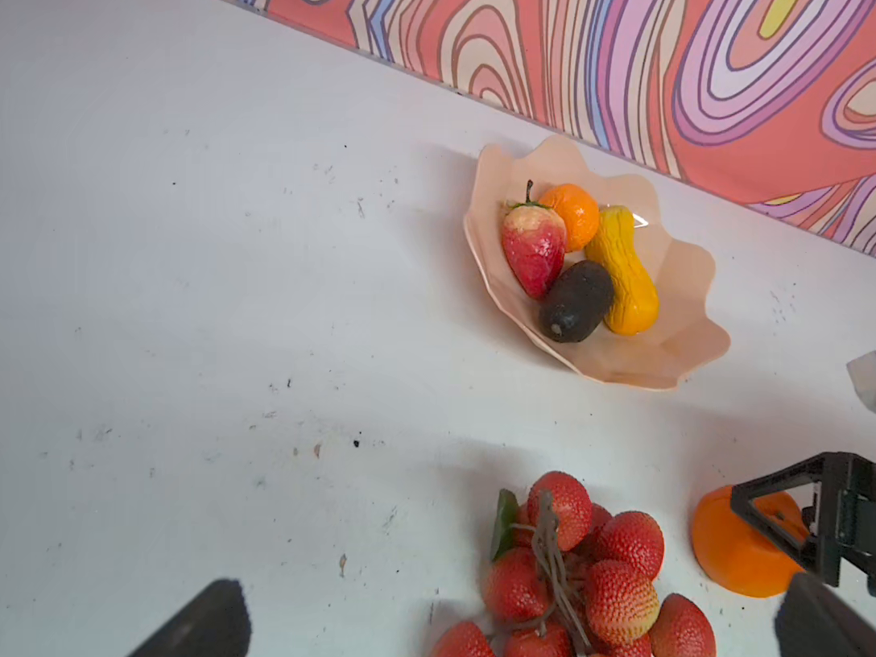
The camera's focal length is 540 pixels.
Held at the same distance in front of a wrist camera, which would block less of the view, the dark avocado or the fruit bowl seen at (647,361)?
The dark avocado.
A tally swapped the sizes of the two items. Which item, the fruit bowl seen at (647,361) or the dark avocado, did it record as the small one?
The fruit bowl.
